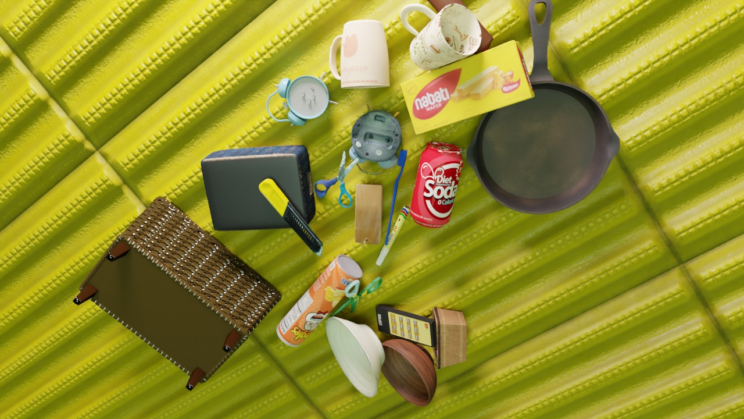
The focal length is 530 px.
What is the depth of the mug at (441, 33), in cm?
84.0
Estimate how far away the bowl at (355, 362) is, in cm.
107.1
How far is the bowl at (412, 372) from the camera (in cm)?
107.6
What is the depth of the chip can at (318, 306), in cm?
106.7
